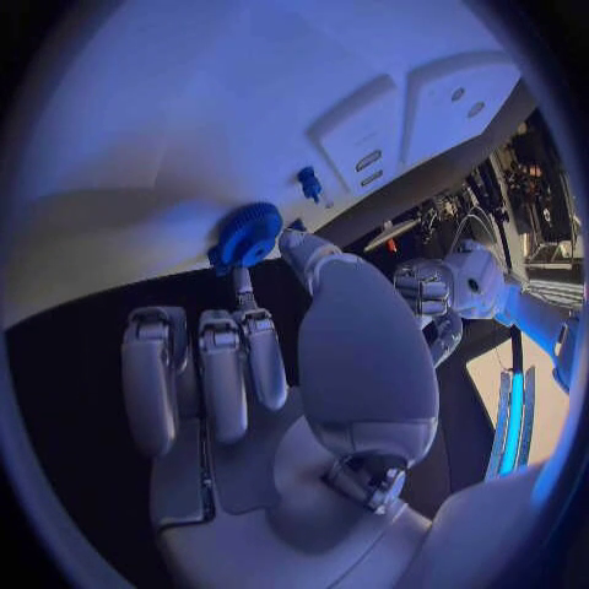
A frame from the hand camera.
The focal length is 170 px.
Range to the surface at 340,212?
0.228 m
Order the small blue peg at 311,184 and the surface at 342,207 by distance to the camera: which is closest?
the small blue peg at 311,184
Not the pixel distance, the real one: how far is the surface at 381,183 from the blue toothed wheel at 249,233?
0.157 m
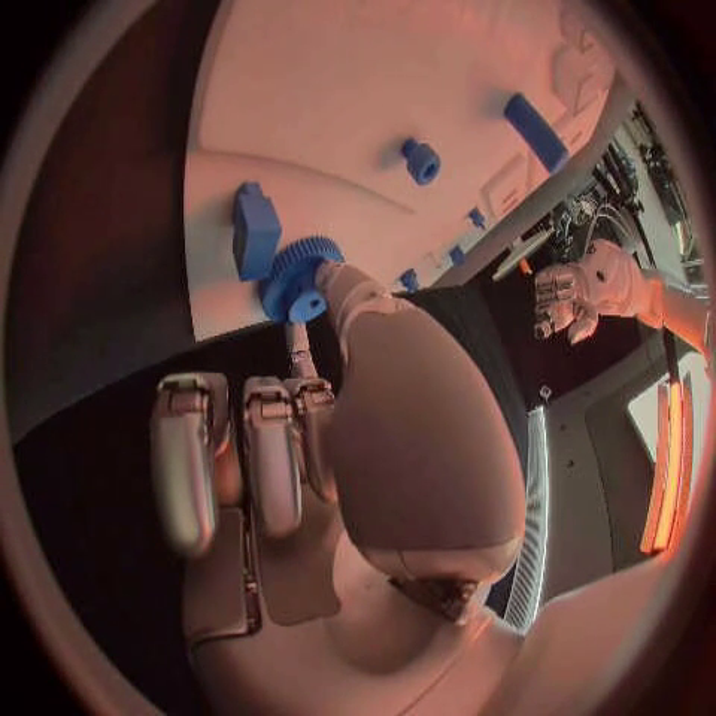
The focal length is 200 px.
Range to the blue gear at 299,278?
0.112 m
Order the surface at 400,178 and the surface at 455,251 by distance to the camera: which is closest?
the surface at 400,178
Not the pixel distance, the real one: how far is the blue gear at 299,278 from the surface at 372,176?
0.061 m
